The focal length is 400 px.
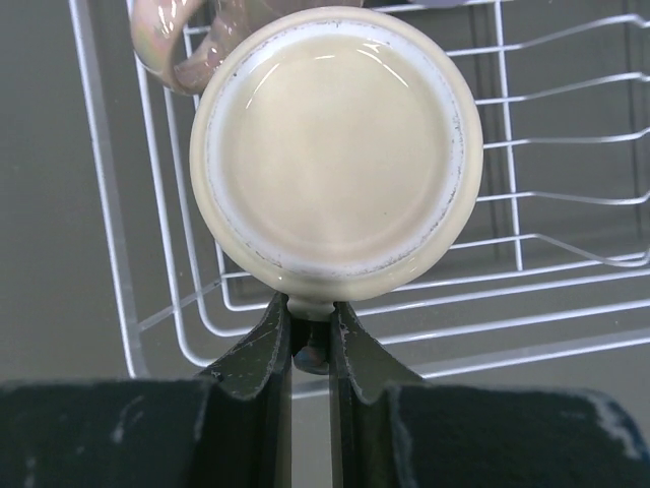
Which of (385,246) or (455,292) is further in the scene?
(455,292)

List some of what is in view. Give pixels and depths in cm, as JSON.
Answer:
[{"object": "pale peach mug", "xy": [335, 153], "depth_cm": 10.3}]

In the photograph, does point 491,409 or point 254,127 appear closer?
point 491,409

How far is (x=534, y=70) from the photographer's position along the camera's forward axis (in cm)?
27.0

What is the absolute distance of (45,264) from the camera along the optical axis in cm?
25.4

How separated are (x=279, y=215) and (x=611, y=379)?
31.1cm

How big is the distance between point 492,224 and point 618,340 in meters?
0.132

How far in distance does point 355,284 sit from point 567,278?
0.805ft

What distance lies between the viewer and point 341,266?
0.103m

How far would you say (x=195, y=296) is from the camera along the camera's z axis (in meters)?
0.263

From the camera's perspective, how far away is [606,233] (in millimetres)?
283

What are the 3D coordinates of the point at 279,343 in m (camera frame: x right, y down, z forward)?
(-0.011, 0.023, 0.096)

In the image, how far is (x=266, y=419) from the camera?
0.220 feet

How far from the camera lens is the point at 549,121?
0.274 meters

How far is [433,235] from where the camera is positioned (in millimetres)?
102

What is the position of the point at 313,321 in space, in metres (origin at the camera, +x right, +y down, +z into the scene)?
(-0.003, 0.022, 0.117)

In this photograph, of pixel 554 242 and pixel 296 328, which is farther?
pixel 554 242

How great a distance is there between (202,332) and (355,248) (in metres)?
0.193
